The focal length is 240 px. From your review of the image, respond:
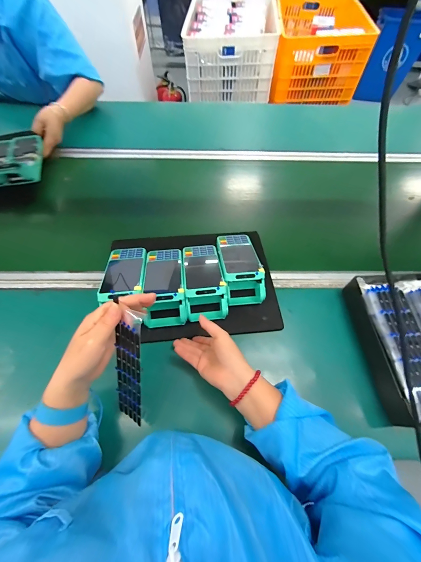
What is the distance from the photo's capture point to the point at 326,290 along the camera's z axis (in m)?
0.518

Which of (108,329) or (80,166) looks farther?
(80,166)

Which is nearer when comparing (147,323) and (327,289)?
(147,323)

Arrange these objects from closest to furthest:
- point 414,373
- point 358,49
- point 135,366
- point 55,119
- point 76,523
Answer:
point 76,523 < point 135,366 < point 414,373 < point 55,119 < point 358,49

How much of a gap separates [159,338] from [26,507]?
25.6cm

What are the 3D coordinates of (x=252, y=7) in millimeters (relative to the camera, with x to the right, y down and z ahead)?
(238, -1550, 1376)

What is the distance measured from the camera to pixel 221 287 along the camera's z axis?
1.426 feet

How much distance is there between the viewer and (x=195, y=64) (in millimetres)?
1199

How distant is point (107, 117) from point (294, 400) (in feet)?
3.790

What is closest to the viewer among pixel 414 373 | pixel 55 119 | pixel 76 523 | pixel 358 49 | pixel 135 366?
pixel 76 523

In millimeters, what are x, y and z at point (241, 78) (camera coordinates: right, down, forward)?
(159, -1050, 1260)

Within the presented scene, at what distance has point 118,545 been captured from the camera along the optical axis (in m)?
0.195

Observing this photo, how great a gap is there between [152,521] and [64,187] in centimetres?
77.5

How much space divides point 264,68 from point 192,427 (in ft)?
5.157

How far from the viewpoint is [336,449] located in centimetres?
28.3

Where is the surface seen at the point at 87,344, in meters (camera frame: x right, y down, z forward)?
(-0.143, 0.073, 0.281)

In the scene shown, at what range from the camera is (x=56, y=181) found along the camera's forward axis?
685mm

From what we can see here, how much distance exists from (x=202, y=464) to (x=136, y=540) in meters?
0.083

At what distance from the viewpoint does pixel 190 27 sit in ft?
4.063

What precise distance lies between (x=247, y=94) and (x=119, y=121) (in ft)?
2.425

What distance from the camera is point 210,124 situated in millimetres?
1255

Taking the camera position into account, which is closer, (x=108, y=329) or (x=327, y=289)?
(x=108, y=329)

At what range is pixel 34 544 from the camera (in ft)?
0.640
